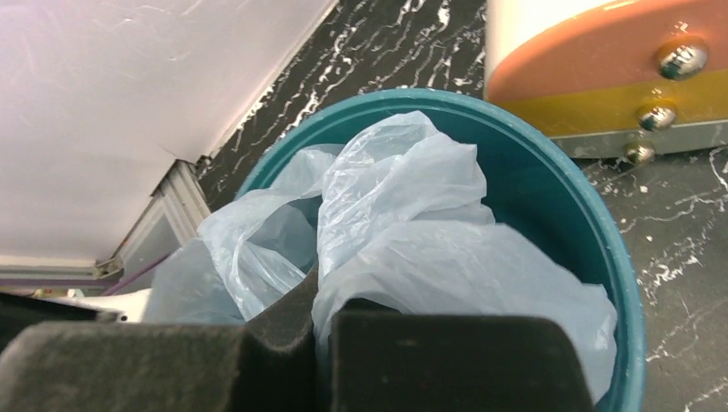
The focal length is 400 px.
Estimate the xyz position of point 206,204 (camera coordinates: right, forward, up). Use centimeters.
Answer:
(-28.0, 69.5, 0.3)

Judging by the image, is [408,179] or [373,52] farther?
[373,52]

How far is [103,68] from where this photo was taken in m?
0.55

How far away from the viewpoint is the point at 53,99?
541mm

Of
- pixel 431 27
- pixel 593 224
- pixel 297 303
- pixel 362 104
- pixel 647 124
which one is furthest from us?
pixel 431 27

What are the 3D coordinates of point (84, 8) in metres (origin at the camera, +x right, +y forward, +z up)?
(-0.353, 0.489, 0.249)

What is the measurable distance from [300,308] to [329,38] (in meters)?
0.61

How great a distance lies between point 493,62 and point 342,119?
116mm

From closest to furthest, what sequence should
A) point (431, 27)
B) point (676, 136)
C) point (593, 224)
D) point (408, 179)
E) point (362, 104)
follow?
1. point (408, 179)
2. point (593, 224)
3. point (362, 104)
4. point (676, 136)
5. point (431, 27)

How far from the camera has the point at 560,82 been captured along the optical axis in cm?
26.0

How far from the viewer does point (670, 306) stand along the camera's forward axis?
36.4cm

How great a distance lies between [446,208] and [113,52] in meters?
0.60

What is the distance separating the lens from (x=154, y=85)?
61.1 cm

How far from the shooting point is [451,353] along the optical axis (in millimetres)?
32

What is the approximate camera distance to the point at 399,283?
0.10 metres

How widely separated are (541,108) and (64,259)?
858 millimetres

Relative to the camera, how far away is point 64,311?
0.17 meters

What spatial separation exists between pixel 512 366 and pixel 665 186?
451 millimetres

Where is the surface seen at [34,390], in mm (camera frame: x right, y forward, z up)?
(-25, 29, -14)

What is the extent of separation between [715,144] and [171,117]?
719 mm

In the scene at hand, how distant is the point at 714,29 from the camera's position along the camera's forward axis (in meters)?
0.20

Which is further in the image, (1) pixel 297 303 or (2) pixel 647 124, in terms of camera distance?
(2) pixel 647 124
